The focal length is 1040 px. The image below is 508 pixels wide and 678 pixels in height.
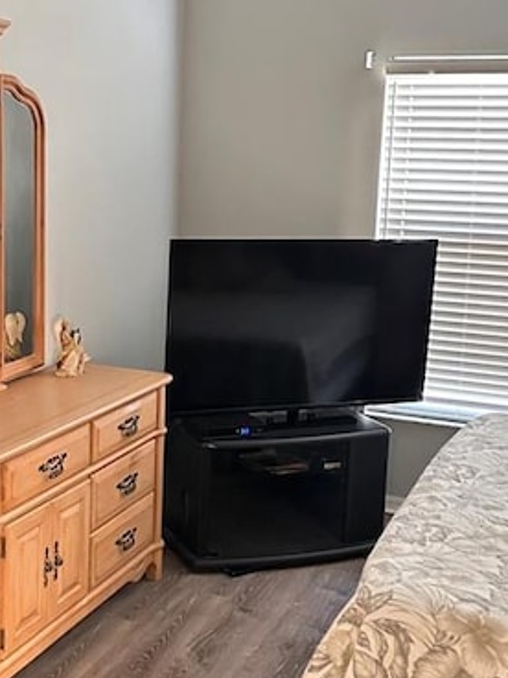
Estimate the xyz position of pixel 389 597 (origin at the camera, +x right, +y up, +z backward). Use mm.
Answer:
(288, -557, -2258)

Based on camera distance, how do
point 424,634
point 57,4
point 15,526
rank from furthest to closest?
point 57,4
point 15,526
point 424,634

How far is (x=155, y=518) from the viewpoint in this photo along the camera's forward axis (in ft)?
12.6

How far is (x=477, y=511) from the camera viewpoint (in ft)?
9.14

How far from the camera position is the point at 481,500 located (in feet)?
9.43

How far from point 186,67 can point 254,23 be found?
1.21 feet

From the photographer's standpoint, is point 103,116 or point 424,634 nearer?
point 424,634

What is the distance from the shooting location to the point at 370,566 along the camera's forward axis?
7.99 feet

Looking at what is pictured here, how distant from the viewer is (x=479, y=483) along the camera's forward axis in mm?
3006

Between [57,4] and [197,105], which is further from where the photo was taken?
[197,105]

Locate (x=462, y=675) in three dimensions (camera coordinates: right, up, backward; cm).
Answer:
(43, -69, -216)

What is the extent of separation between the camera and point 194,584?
3.89 m

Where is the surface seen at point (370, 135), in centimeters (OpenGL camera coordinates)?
(49, 86, -444)

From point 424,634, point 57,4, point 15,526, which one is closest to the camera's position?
point 424,634

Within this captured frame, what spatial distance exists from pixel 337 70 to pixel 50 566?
2465 mm

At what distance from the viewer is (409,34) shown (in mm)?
4326

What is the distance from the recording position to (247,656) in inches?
132

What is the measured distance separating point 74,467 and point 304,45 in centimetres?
223

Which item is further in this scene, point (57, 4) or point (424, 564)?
point (57, 4)

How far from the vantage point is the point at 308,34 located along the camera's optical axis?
4.45 meters

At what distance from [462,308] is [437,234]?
0.33 m

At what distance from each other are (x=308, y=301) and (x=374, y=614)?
2.00m

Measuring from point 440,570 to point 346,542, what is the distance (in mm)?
1824
